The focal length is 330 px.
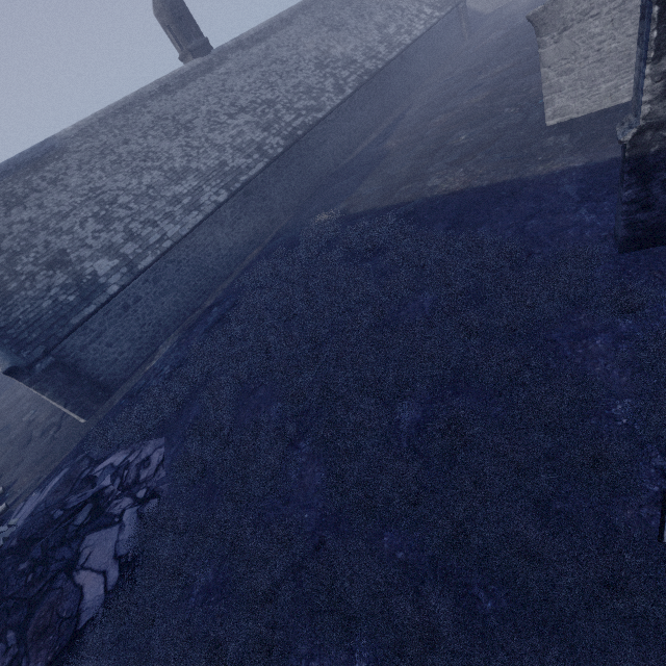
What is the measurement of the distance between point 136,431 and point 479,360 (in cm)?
1002

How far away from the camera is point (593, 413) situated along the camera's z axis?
4.56 m

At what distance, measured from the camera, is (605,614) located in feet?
11.0

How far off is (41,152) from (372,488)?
2186 centimetres

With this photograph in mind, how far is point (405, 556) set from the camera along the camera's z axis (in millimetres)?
4727

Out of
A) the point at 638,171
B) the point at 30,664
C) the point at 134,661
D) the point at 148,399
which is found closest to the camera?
the point at 134,661

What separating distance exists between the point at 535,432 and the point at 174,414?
9662 millimetres

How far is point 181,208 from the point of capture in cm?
1605

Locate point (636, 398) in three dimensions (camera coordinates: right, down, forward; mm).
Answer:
(4064, 871, 4461)

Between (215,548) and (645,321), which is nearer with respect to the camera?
(645,321)

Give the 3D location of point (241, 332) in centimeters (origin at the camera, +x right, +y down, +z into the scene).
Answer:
(-312, -2, 1140)

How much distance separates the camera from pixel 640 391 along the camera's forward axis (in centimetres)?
448

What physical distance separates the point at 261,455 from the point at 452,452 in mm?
3838

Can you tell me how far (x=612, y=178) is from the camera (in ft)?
26.6

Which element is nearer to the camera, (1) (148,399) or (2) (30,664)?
(2) (30,664)

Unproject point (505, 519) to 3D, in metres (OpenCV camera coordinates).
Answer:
(2.12, 2.30, 4.10)

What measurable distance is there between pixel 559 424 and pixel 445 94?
78.2 feet

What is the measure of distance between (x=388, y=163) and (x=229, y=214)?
8641 mm

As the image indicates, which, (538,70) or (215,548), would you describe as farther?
(538,70)

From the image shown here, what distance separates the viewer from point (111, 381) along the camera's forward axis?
1415 cm

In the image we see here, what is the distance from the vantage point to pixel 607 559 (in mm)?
3439

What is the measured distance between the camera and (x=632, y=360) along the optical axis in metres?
4.75

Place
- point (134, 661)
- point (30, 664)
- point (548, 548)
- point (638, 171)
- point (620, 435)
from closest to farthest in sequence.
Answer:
point (548, 548)
point (620, 435)
point (134, 661)
point (638, 171)
point (30, 664)
